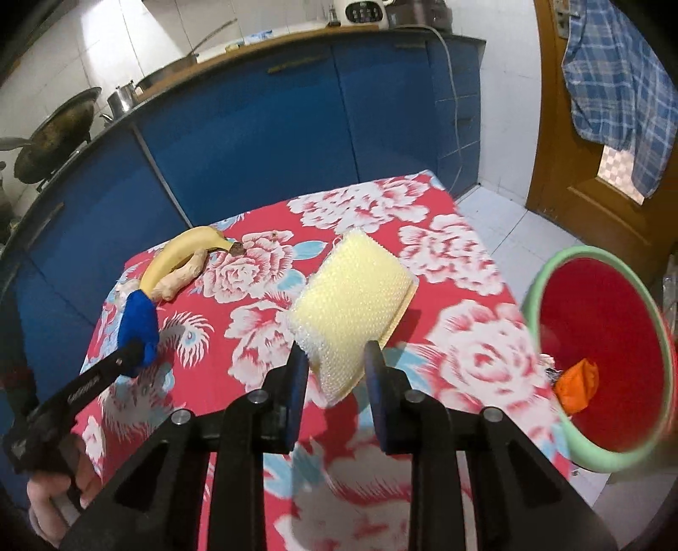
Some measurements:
Input: Estimate how far from the lens the counter at pixel (304,113) is.
Output: 515 millimeters.
Input: Is point (449,254) located more distant from the camera compared to the pale yellow sponge at pixel (352,305)?
Output: Yes.
Input: Estimate depth: point (249,271).
Output: 275 millimeters.
Input: Tell me which of point (357,239) and point (224,245) is more distant from the lens.
Output: Point (224,245).
Input: How far from the camera would you say point (196,103) is?
Output: 368 millimeters.
Input: Give me the range from the camera to point (276,491).
Output: 128 millimeters.
